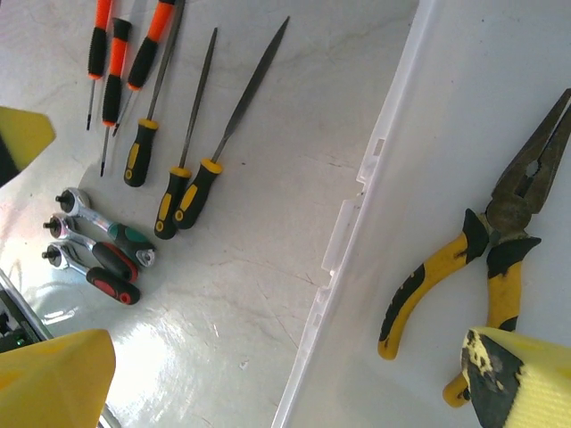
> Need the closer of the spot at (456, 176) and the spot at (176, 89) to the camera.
the spot at (456, 176)
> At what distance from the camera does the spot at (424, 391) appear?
20.3 cm
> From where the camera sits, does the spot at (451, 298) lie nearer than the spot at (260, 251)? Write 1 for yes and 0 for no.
1
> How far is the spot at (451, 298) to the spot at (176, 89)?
26.0 cm
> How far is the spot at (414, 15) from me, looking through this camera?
19.8 cm
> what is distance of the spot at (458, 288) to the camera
19.1 cm
